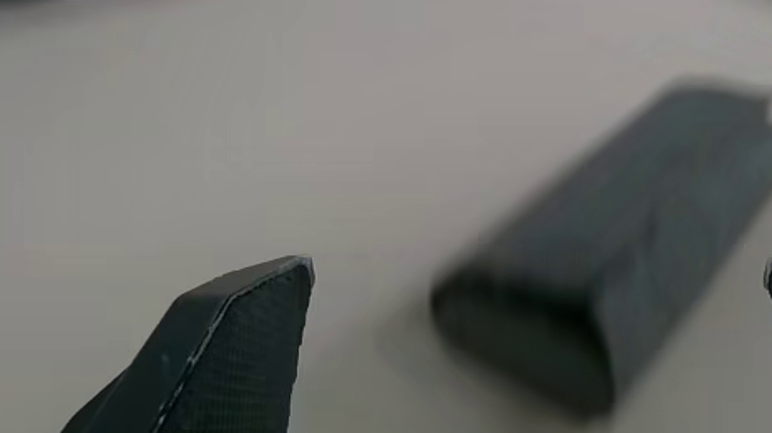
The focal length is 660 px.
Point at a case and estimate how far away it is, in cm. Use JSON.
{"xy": [628, 244], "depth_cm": 17.7}
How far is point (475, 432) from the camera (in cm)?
16.8
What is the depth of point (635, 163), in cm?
21.9
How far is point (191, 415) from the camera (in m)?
0.06
